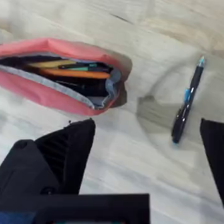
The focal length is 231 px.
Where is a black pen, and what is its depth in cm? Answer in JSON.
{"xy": [187, 102], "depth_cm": 36.3}
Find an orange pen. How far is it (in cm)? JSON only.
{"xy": [71, 73], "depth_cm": 34.3}
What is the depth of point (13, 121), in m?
0.426
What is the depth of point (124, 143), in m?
0.397
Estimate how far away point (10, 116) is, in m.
0.425
